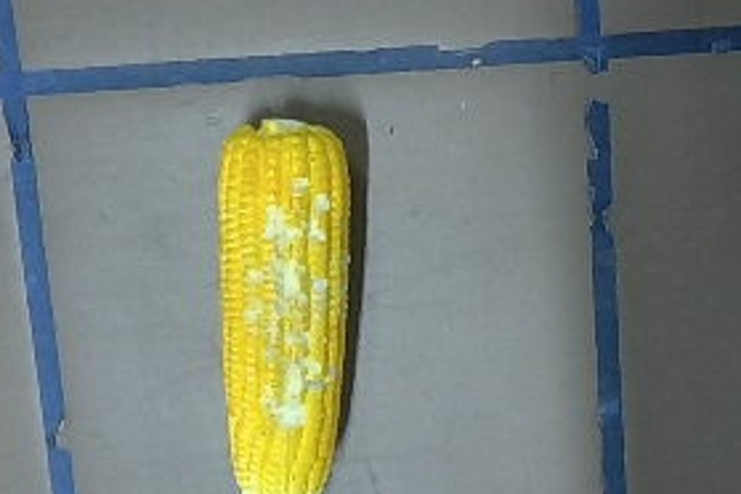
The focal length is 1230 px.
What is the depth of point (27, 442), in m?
0.535
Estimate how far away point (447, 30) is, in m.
0.501
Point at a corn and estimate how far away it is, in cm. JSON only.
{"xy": [285, 168], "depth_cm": 46.9}
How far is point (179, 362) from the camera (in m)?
0.528
